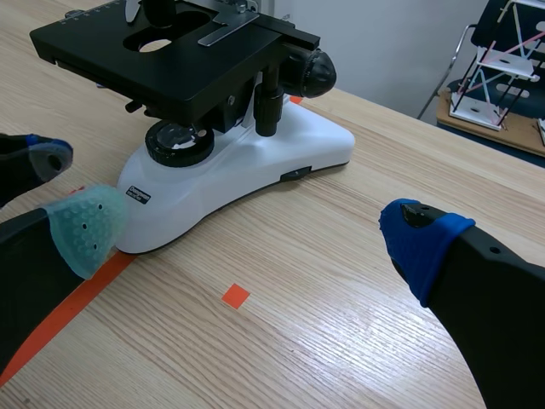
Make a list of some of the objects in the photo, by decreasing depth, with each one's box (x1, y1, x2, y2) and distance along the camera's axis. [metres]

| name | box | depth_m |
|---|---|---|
| dark blue chair | [417, 0, 545, 168] | 1.116 |
| brown wooden board | [436, 90, 545, 157] | 1.077 |
| white model structure | [450, 0, 545, 130] | 1.046 |
| orange tape | [222, 284, 250, 309] | 0.311 |
| orange tape | [0, 252, 136, 387] | 0.290 |

